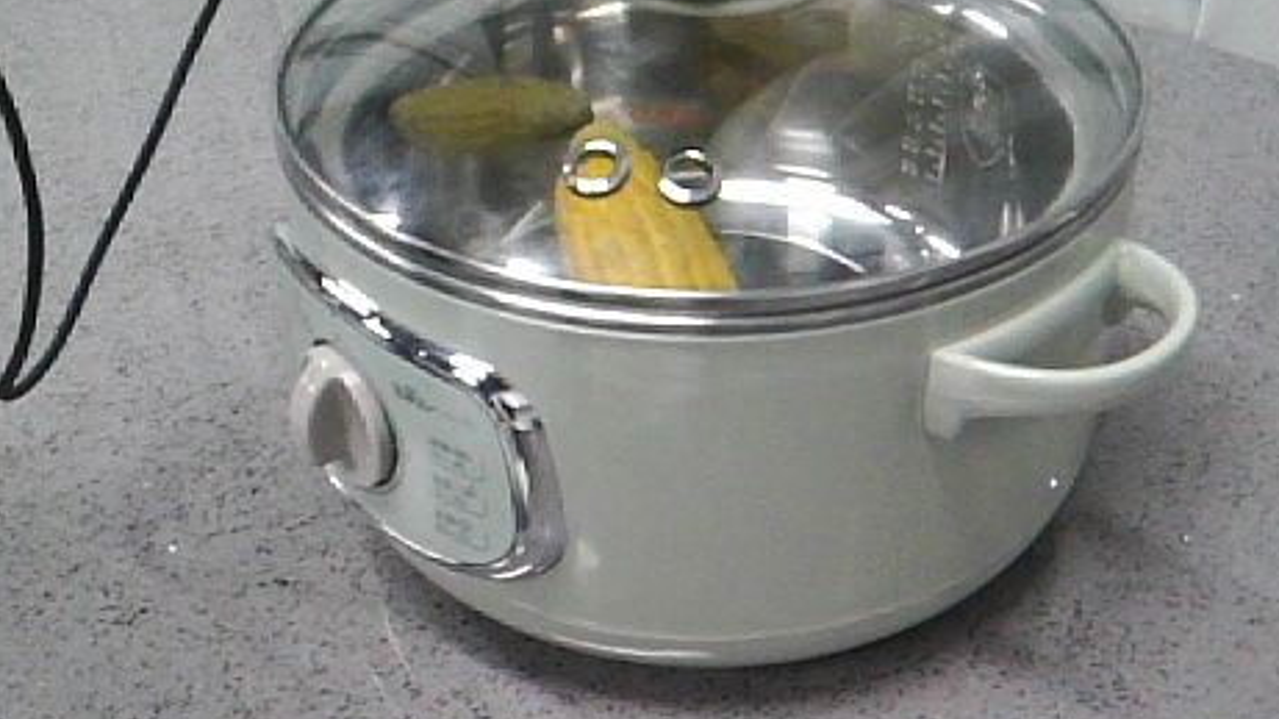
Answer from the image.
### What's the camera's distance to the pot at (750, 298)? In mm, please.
302

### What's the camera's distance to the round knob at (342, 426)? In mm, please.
355

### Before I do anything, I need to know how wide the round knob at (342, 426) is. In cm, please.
3.4

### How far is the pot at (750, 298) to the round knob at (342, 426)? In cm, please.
11.9

